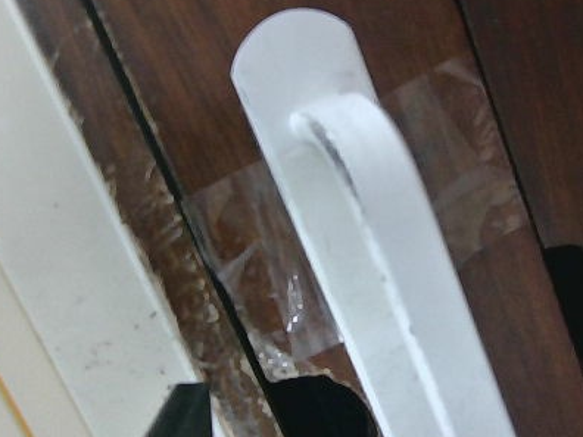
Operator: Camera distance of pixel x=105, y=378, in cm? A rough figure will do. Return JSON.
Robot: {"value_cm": 17}
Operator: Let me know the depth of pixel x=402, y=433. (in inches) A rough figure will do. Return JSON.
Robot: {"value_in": 7}
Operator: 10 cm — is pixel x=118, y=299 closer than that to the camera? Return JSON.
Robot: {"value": false}
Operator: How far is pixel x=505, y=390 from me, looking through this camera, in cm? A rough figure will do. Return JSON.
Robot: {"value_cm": 18}
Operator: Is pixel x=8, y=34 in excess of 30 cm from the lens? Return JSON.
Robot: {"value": false}
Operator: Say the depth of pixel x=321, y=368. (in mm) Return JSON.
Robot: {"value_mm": 172}
